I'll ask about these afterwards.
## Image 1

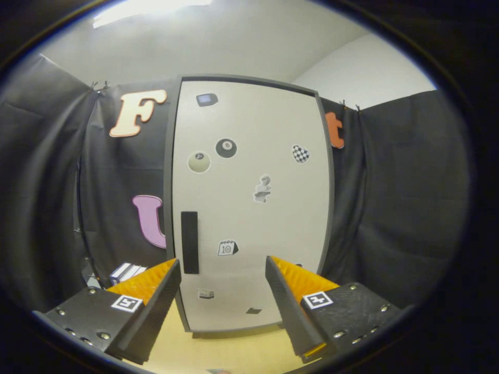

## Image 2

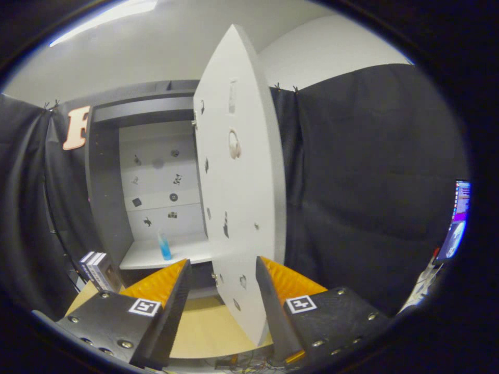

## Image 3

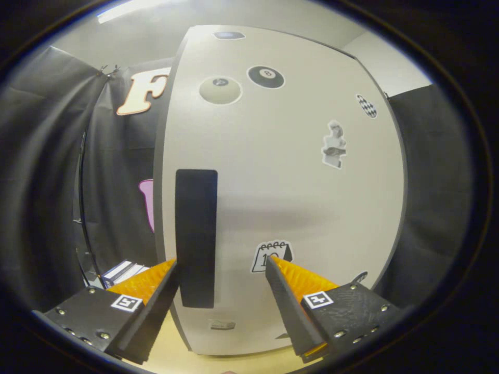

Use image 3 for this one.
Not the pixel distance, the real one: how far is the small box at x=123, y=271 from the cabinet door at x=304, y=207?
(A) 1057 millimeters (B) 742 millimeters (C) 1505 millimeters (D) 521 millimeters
D
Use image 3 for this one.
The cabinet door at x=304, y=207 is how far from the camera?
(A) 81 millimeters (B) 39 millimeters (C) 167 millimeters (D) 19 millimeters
C
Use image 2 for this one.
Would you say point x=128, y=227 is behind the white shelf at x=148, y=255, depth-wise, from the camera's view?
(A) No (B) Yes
B
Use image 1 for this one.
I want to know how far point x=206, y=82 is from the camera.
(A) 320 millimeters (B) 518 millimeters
A
